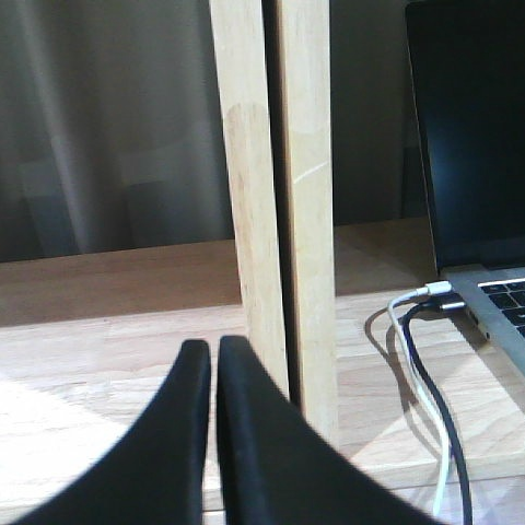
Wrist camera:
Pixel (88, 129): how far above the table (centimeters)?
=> 11.1 centimeters
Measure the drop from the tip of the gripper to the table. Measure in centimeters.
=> 16.8 centimeters
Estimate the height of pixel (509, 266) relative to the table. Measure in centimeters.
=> 1.7 centimeters
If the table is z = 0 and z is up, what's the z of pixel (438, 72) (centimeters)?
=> 15.7 centimeters
